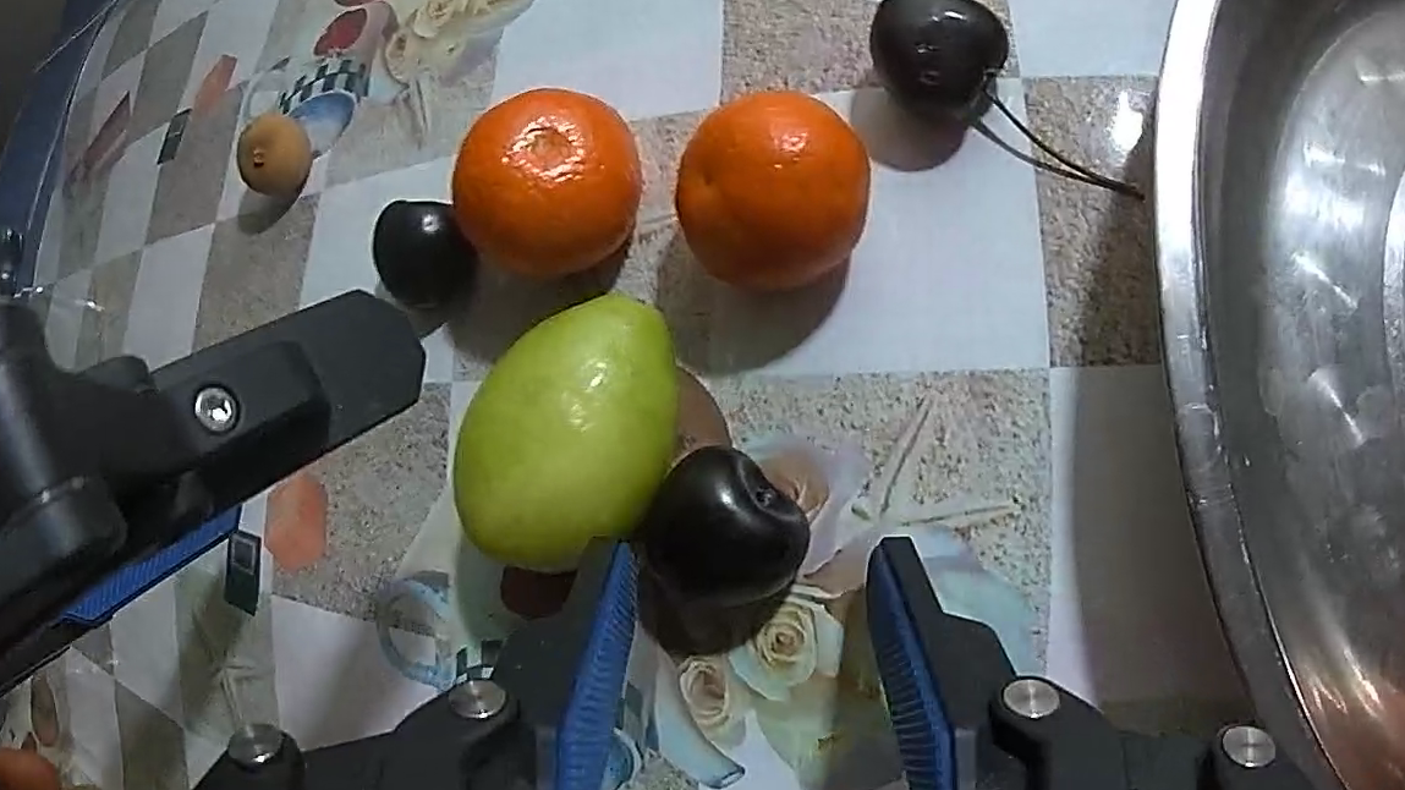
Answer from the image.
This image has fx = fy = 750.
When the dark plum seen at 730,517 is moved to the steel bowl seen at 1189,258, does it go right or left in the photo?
right
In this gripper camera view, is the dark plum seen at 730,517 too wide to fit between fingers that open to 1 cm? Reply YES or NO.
YES
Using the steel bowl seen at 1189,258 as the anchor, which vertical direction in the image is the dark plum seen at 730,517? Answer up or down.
down
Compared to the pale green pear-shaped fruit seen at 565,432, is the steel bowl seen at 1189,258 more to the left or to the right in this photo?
right
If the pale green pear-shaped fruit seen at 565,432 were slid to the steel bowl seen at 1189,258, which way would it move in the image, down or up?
up
